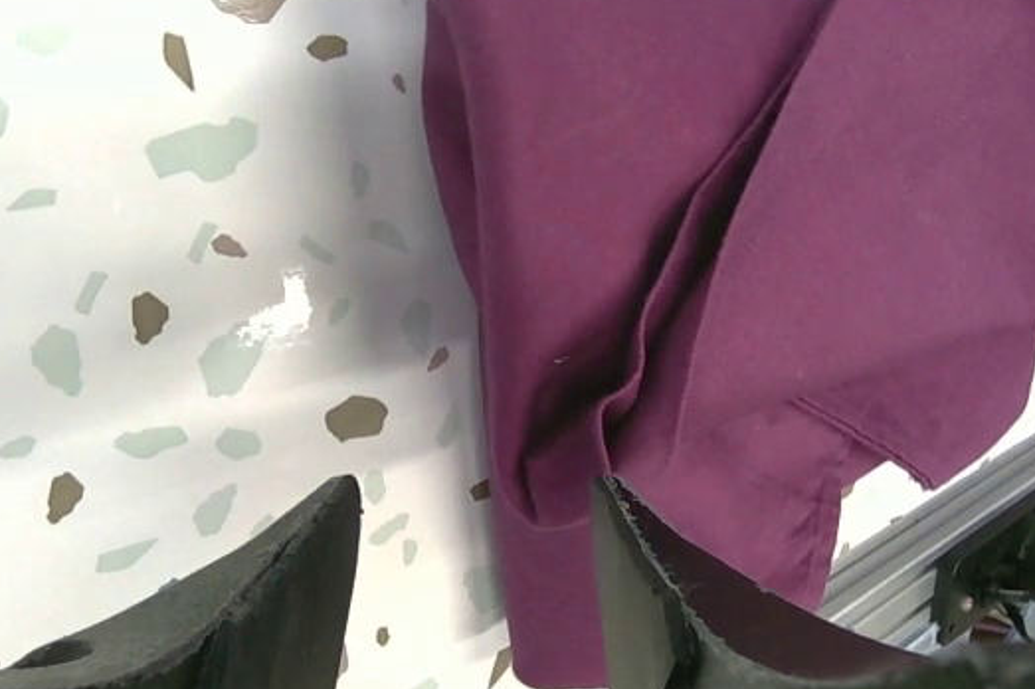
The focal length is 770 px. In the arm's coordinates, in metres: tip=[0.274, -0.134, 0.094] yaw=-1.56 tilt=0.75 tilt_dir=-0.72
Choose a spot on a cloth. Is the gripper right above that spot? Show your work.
Cloth: pixel (776, 196)
Going straight down, the gripper lands at: (325, 365)
Offset right in the picture ≈ 0.093 m
Offset up in the picture ≈ 0.049 m
Picture right, in the arm's axes = (cos(yaw), sin(yaw)) = (cos(-1.56), sin(-1.56)) = (0.011, -1.000)
Picture up, in the arm's axes = (-sin(yaw), cos(yaw)) = (1.000, 0.011)
Move = offset right × picture right + offset up × picture up = 0.093 × (0.011, -1.000) + 0.049 × (1.000, 0.011) = (0.050, -0.092) m
Target = tip + move = (0.274, -0.134) + (0.050, -0.092) = (0.324, -0.226) m
Length of the move = √(0.050² + (-0.092)²) = 0.105 m
Lined up (within 0.02 m)? 0.105 ≥ 0.02, so no
